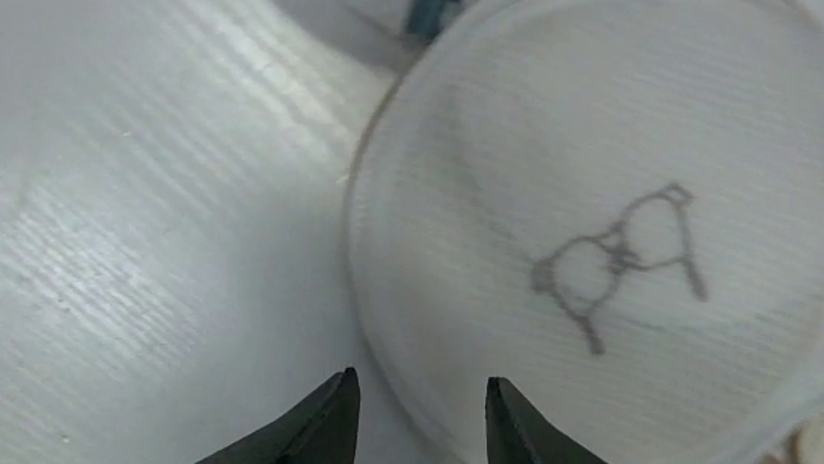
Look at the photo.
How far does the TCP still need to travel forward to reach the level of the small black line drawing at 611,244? About 52 mm, forward only.
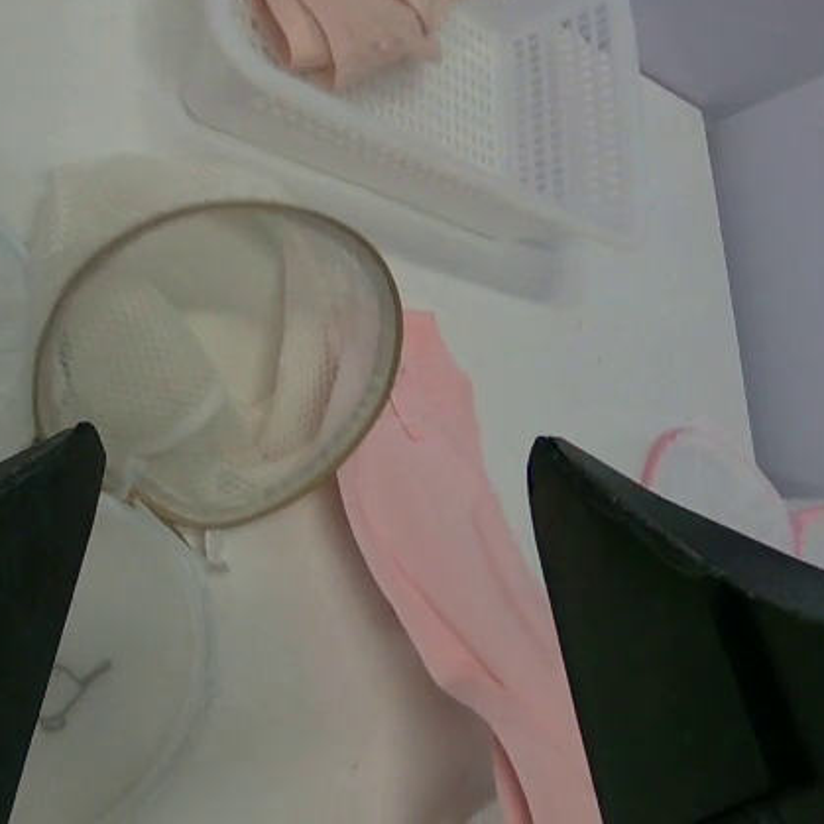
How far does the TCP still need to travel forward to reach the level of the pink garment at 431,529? About 147 mm, forward only.
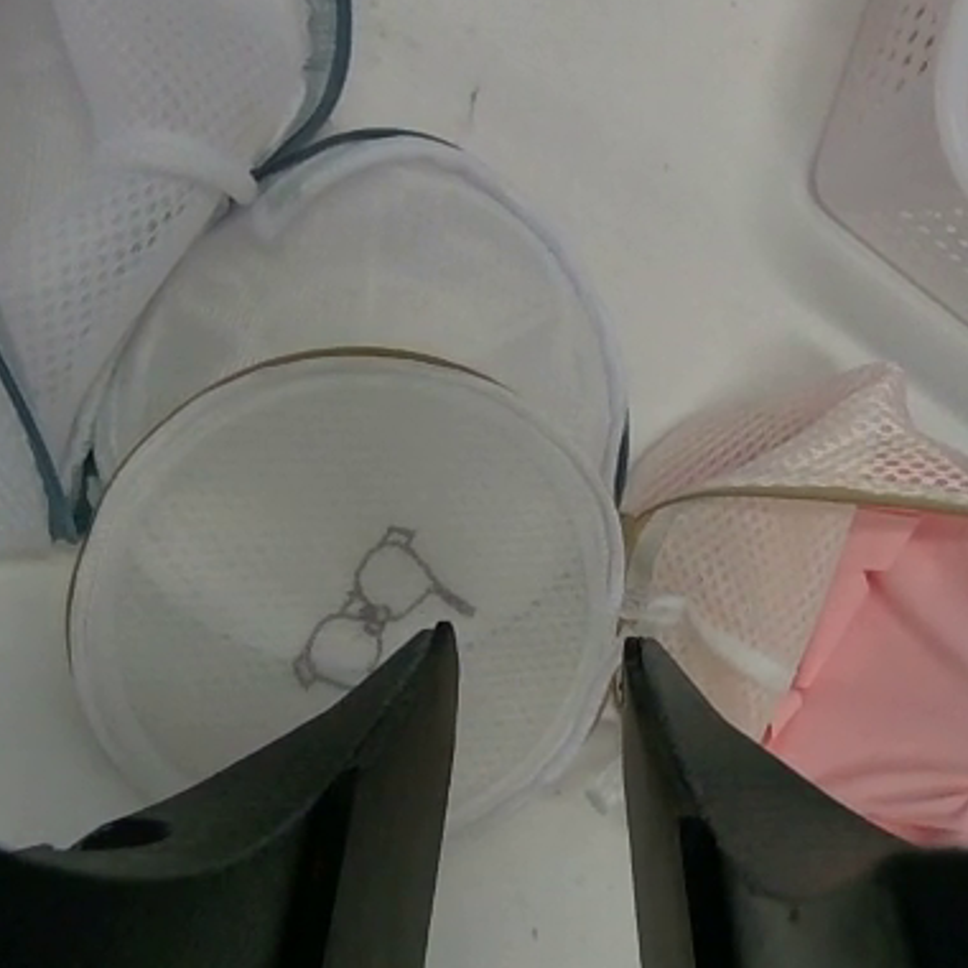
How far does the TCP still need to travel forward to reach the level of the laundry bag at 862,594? About 132 mm, forward only.
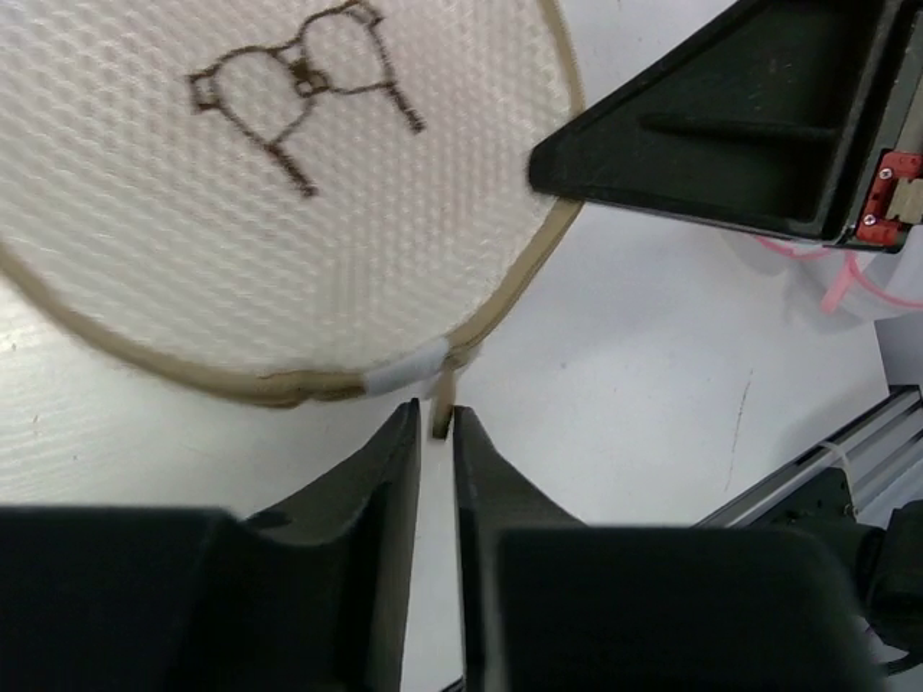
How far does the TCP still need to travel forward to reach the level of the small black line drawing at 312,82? About 71 mm, forward only.
